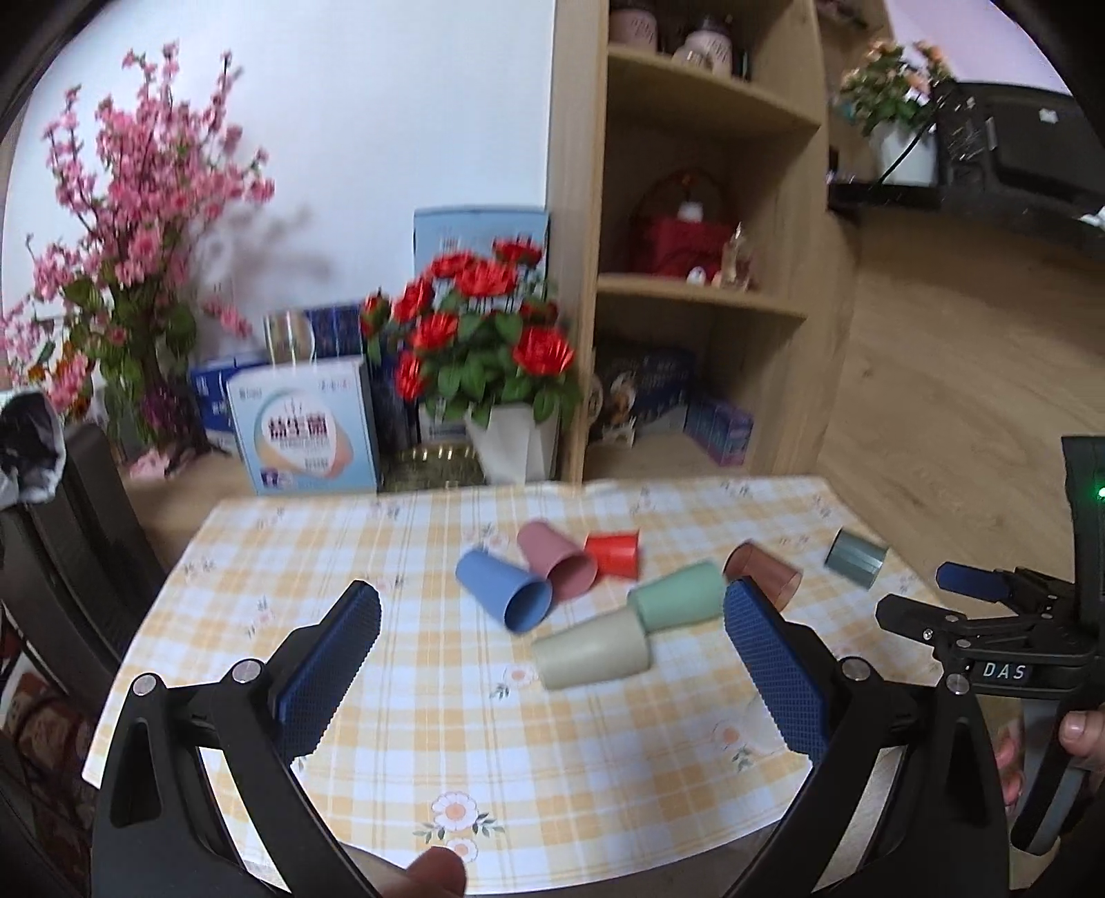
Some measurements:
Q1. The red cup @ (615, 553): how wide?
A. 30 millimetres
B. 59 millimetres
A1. B

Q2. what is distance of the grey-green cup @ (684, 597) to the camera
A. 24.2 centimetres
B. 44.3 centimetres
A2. B

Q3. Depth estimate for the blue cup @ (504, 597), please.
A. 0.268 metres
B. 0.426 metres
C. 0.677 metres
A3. B

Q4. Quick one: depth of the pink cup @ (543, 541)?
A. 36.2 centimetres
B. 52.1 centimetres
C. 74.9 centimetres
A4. B

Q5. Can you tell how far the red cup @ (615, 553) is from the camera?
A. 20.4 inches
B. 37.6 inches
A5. A

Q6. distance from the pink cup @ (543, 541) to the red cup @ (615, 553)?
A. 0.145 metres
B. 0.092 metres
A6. B

